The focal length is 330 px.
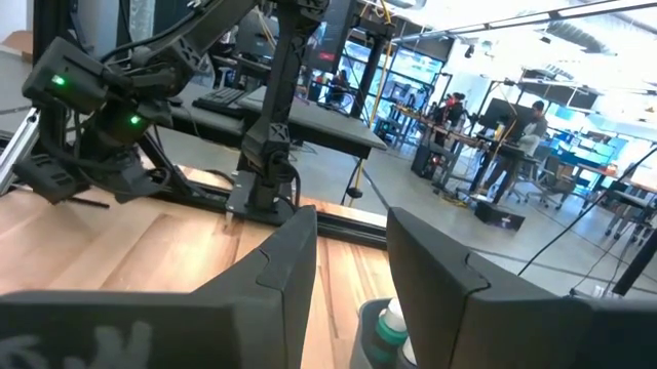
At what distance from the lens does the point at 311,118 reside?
107.9cm

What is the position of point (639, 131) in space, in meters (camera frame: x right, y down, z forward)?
(4.445, -0.774, 4.677)

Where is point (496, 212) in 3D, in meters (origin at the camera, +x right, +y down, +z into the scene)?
(2.075, 0.325, 4.034)

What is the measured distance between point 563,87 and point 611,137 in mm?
998

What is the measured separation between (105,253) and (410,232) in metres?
0.462

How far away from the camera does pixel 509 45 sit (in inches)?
200.46

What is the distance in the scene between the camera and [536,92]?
16.748 feet

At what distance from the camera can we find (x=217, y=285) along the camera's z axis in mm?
60

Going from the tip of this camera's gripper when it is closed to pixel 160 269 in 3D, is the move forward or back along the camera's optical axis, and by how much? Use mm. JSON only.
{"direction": "forward", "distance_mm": 321}

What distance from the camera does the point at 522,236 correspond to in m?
4.050

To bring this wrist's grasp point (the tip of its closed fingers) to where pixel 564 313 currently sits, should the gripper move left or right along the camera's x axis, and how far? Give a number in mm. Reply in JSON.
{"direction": "right", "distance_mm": 17}

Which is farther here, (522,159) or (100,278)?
(522,159)

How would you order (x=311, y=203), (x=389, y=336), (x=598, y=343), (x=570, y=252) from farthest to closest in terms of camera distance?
(x=570, y=252)
(x=311, y=203)
(x=389, y=336)
(x=598, y=343)

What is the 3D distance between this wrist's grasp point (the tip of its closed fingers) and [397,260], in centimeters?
1.8

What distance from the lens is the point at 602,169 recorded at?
4.877 metres

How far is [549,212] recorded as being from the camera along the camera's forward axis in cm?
514.4

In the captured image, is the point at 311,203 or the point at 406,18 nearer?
the point at 311,203

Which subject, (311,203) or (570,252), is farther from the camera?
(570,252)

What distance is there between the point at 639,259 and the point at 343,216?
291.6 cm

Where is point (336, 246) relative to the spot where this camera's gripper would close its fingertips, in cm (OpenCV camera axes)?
(0.8, 9.6, 52.2)

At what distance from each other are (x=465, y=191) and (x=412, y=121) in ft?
5.352

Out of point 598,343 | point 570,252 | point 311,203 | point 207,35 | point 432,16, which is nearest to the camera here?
point 598,343

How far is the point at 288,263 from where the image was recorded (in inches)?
2.68

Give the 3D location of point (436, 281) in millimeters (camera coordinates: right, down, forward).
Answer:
(23, 20, 70)

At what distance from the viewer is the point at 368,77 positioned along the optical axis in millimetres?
1331

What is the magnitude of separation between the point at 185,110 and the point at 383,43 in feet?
2.454
